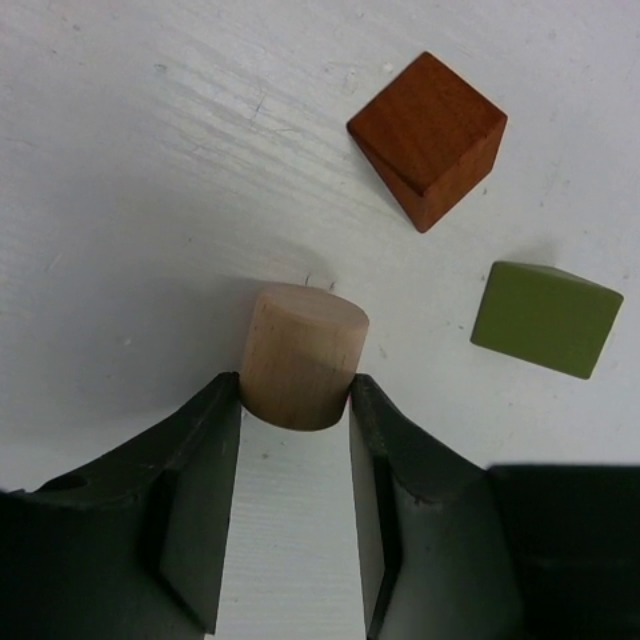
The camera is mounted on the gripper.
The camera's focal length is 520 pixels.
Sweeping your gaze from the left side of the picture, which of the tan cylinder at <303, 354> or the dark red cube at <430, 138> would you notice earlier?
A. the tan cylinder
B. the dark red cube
A.

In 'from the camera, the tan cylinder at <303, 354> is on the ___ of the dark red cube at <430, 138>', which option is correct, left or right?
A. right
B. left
B.

